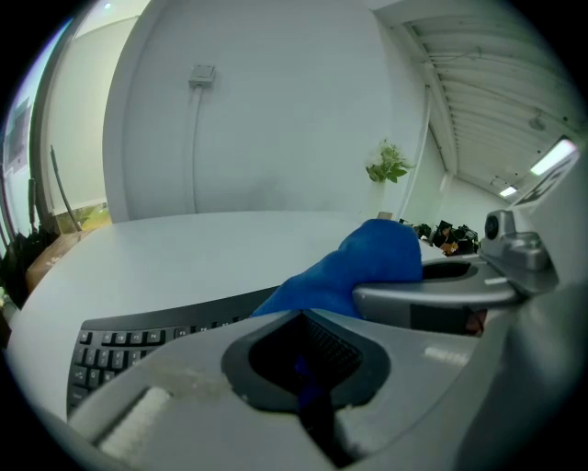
Query: In this image, is pixel <182, 189> over 20 centimetres away from the camera? Format: JSON
Result: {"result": true}
Query: Range to pixel <213, 164>? Use cm. Format: JSON
Result: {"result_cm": 44.3}
Query: what is distance of pixel <295, 112> to the camera
Use cm. Format: JSON
Result: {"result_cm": 47.8}
Query: Camera distance of pixel <396, 253>? Use cm. Format: JSON
Result: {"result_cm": 8.9}
Query: Depth reading at pixel <296, 135>? Use cm. Format: JSON
Result: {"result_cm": 53.2}
